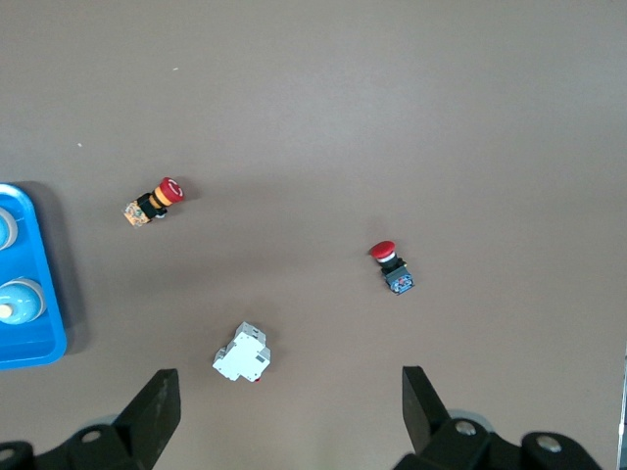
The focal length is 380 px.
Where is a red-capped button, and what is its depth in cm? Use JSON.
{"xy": [382, 250], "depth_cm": 55.9}
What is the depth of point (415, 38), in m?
0.518
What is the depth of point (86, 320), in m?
0.569
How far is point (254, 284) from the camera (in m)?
0.579
